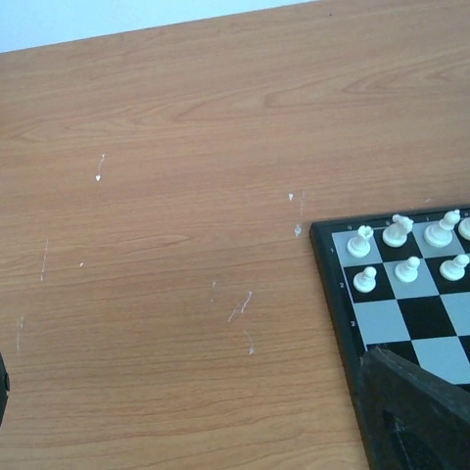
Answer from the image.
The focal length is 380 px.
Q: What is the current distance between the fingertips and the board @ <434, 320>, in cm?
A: 26.0 centimetres.
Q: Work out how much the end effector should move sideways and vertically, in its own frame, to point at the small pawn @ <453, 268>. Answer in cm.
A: 20.4 centimetres right, then 7.0 centimetres down.
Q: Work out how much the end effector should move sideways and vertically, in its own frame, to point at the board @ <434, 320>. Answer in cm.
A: 18.4 centimetres right, then 10.0 centimetres down.
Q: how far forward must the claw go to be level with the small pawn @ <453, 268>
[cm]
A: 17.8 centimetres.
